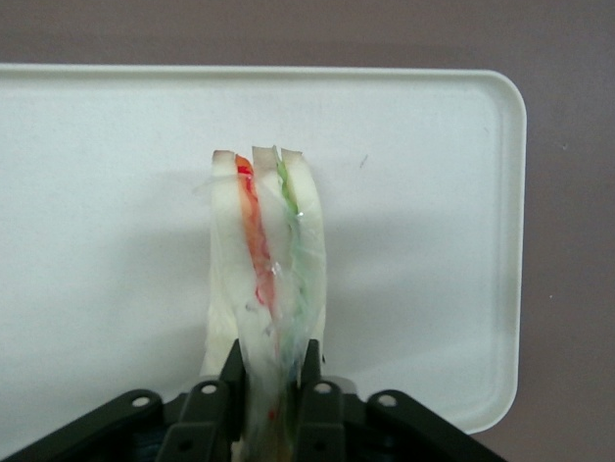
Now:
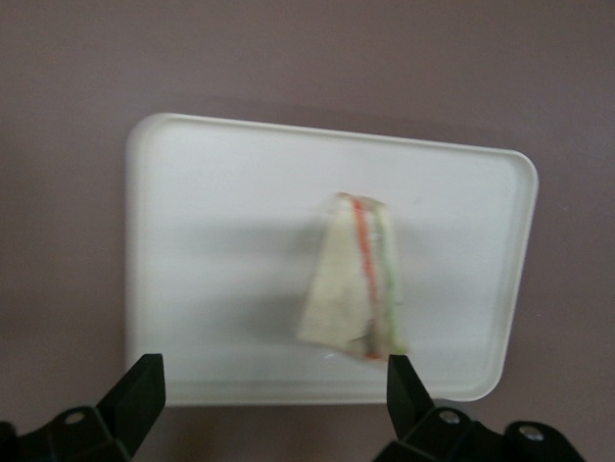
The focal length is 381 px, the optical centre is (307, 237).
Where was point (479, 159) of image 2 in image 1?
[440, 89]
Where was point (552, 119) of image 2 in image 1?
[531, 21]
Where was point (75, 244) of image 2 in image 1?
out of view
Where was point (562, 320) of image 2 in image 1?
[583, 297]
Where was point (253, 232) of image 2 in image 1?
[113, 245]
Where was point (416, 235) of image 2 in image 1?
[369, 212]
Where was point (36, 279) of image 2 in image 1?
out of view
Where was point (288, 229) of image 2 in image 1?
[170, 230]
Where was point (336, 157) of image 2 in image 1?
[226, 110]
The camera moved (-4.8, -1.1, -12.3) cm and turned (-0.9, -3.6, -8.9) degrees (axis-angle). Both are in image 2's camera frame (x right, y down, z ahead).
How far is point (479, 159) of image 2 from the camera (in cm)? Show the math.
Match in image 1: (440, 89)
Lens distortion: small
With the camera's turn undone = (440, 89) rotated by (0.9, 3.6, 8.9) degrees = (491, 103)
Shift in y = 103 − 159 = -56 px
Pixels from centre = 103 − 237 = -134 px
Depth = (focal length × move down − pixels from centre × move ahead) ÷ shift = (381 × (-1.1) − (-134) × (-12.3)) ÷ (-56) = (-419.1 − 1648.2) ÷ (-56) = -2067.3 ÷ (-56) = 36.9 cm
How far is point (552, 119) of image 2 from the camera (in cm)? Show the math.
Match in image 1: (531, 21)
Lens distortion: small
With the camera's turn undone = (531, 21) rotated by (0.9, 3.6, 8.9) degrees = (600, 45)
Shift in y = 45 − 119 = -74 px
Pixels from centre = 45 − 237 = -192 px
Depth = (focal length × move down − pixels from centre × move ahead) ÷ shift = (381 × (-1.1) − (-192) × (-12.3)) ÷ (-74) = (-419.1 − 2361.6) ÷ (-74) = -2780.7 ÷ (-74) = 37.6 cm
